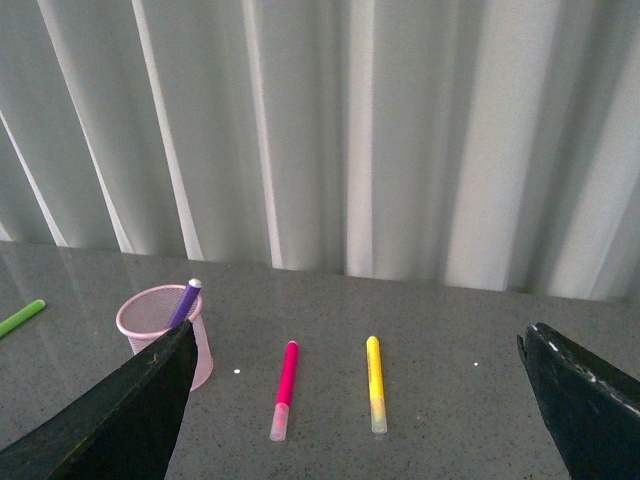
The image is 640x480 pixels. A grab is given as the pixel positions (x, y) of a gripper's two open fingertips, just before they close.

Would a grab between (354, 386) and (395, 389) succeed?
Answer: Yes

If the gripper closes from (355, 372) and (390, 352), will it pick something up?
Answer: Yes

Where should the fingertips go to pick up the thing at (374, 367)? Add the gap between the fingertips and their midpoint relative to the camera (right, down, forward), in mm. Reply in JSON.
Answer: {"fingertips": [[359, 379], [390, 379]], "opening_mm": 36, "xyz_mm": [64, 159, 467]}

